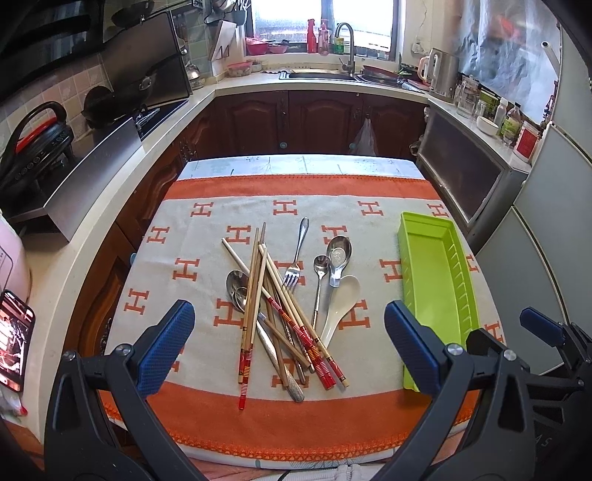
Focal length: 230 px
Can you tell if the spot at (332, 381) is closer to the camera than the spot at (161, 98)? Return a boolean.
true
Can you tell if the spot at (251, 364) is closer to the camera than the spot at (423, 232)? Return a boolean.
true
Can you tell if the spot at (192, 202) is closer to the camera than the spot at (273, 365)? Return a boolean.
false
